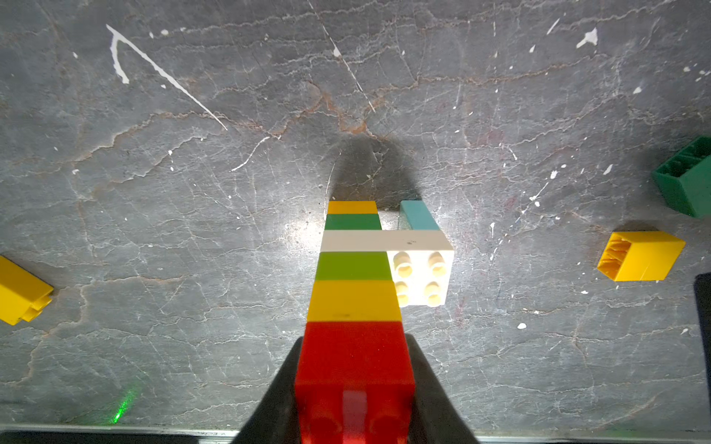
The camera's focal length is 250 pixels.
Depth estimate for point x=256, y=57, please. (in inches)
roughly 5.3 inches
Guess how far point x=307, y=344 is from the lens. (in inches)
roughly 2.9 inches
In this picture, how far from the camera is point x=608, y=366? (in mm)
roughly 245 millimeters
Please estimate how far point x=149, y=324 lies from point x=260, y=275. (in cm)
roughly 10.9 centimeters
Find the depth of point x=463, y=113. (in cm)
roughly 15.0 centimeters
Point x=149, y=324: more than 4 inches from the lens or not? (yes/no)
yes
